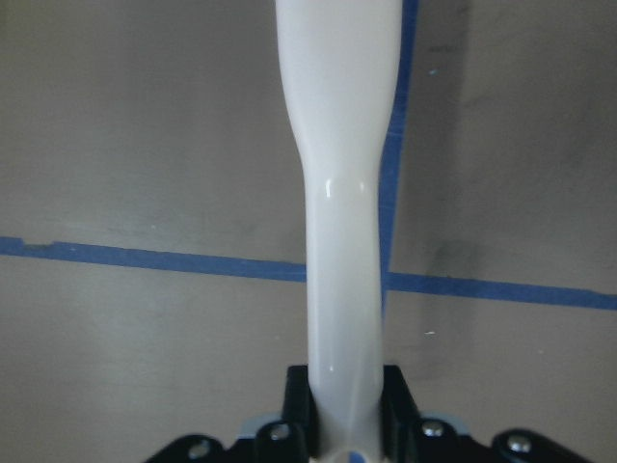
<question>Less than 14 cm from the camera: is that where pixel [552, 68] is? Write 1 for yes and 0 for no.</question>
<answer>0</answer>
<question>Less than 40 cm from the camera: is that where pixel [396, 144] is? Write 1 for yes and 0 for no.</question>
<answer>1</answer>
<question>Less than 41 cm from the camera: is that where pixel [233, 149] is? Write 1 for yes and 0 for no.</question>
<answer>1</answer>
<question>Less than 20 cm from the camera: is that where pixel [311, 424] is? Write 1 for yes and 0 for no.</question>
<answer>1</answer>
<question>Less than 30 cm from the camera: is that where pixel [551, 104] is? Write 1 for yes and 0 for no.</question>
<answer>1</answer>
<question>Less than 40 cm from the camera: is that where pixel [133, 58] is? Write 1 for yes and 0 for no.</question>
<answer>1</answer>
